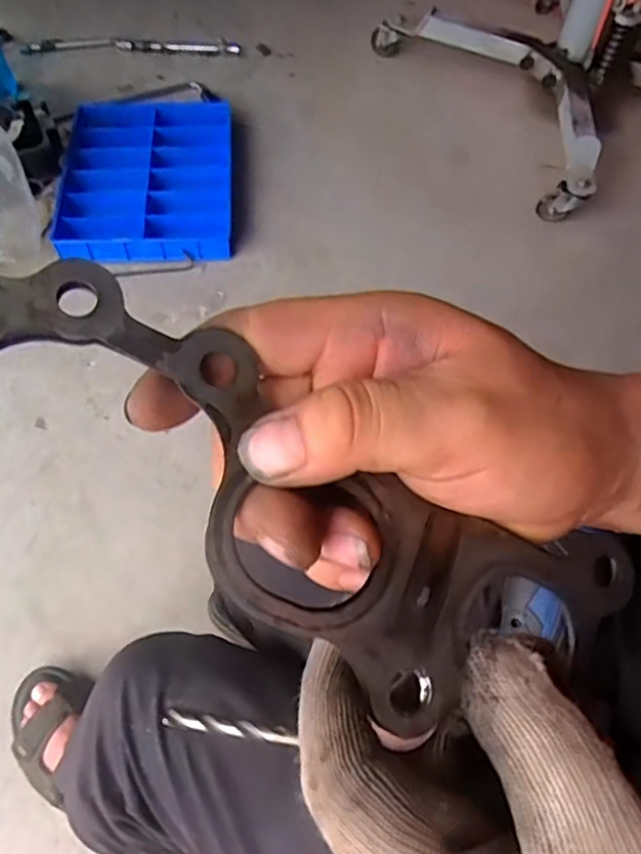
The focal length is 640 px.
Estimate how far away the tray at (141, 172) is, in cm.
134.3
